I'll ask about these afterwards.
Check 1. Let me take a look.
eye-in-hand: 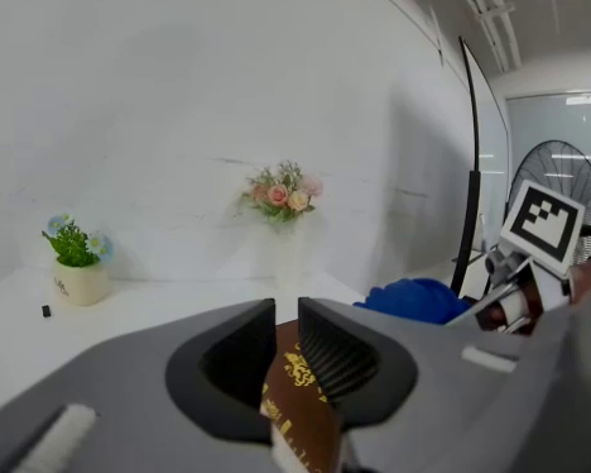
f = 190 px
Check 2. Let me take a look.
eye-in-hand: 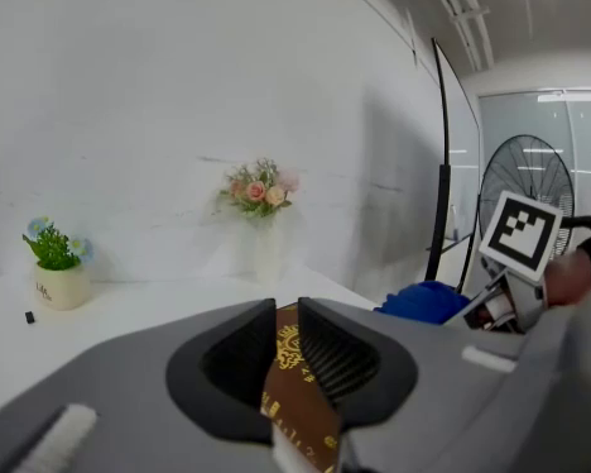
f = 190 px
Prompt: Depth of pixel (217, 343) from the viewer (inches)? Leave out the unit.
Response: 2.6

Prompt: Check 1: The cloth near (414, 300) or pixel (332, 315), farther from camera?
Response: cloth near (414, 300)

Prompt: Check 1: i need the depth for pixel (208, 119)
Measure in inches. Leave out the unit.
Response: 14.2

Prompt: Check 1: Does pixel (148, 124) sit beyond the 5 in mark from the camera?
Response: yes

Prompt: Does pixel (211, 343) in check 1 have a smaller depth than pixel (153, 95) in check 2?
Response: yes

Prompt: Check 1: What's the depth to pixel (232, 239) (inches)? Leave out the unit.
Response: 18.2

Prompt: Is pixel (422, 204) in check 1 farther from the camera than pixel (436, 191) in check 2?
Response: no

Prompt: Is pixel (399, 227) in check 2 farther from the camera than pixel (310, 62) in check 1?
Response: yes

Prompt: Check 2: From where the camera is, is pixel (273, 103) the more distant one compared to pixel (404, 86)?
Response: no

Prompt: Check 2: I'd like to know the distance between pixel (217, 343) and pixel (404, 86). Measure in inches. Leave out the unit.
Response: 54.3

